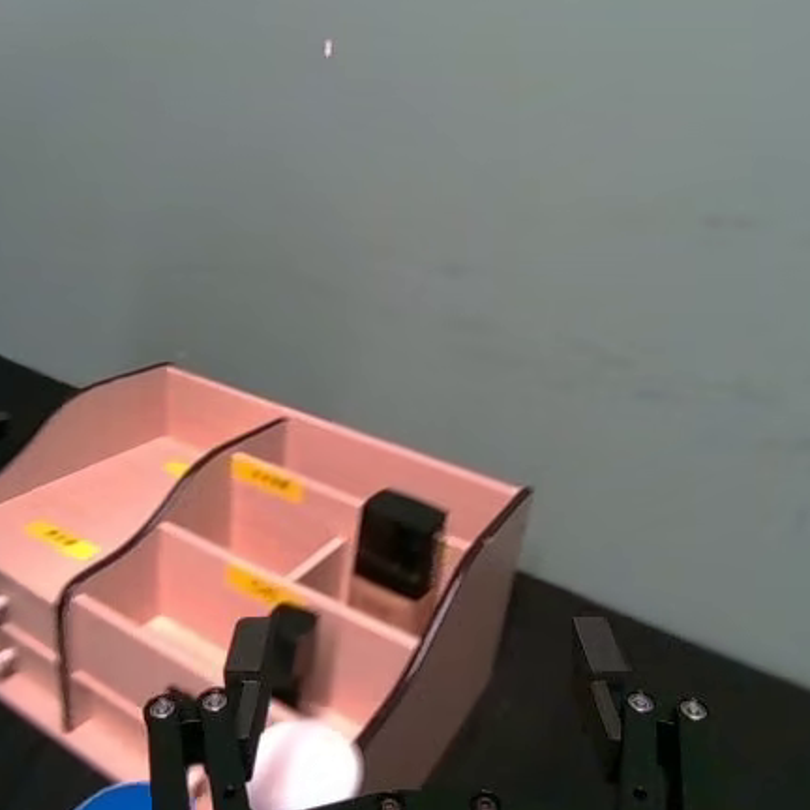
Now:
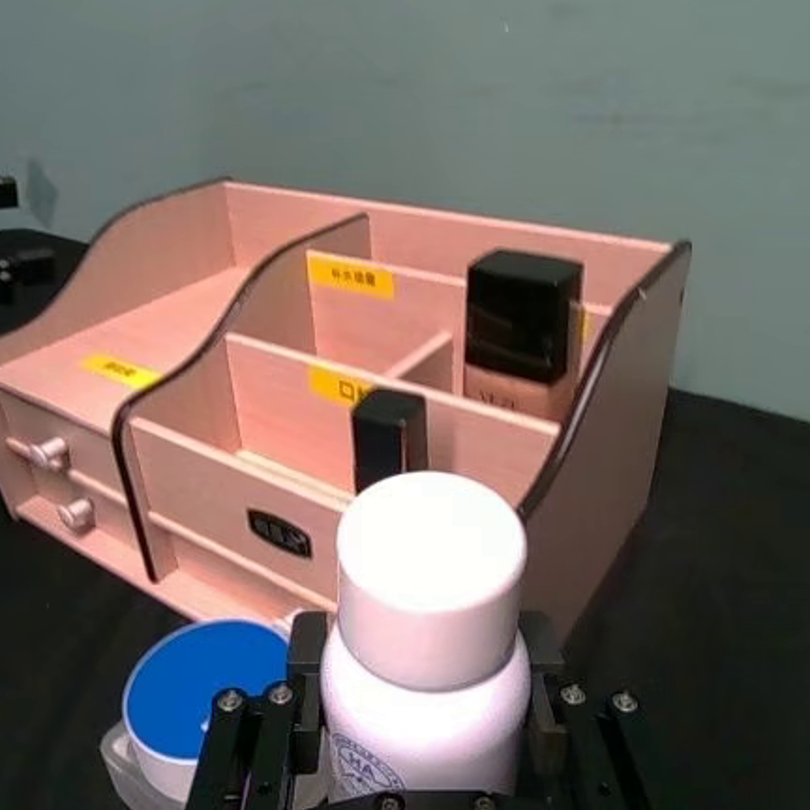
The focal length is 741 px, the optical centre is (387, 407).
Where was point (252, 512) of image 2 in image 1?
[171, 688]
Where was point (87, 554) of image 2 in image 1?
[2, 697]
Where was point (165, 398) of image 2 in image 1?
[104, 577]
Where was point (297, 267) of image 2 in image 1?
[224, 465]
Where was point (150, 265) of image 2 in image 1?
[93, 436]
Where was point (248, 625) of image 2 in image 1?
hidden
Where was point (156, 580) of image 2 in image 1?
[69, 729]
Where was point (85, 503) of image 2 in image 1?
[11, 652]
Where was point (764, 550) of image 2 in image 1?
[574, 730]
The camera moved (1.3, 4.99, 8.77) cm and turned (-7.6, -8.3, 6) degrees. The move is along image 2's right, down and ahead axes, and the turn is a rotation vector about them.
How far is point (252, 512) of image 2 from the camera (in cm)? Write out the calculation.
In image 1: (171, 688)
Lens distortion: small
Corrected for the turn = (171, 688) rotated by (7.6, 8.3, -6) degrees = (313, 588)
Disparity in y = 588 - 512 = 76 px
Pixels from centre = 588 - 407 = 181 px
Depth = (focal length * move down - pixels from centre * move ahead) / disparity = (741 * 4.99 - 181 * 8.77) / 76 = (3697.59 - 1587.37) / 76 = 2110.22 / 76 = 27.8 cm
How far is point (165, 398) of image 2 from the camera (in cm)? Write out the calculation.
In image 1: (104, 577)
Lens distortion: small
Corrected for the turn = (104, 577) rotated by (7.6, 8.3, -6) degrees = (239, 492)
Disparity in y = 492 - 398 = 94 px
Pixels from centre = 492 - 407 = 85 px
Depth = (focal length * move down - pixels from centre * move ahead) / disparity = (741 * 4.99 - 85 * 8.77) / 94 = (3697.59 - 745.45) / 94 = 2952.14 / 94 = 31.4 cm
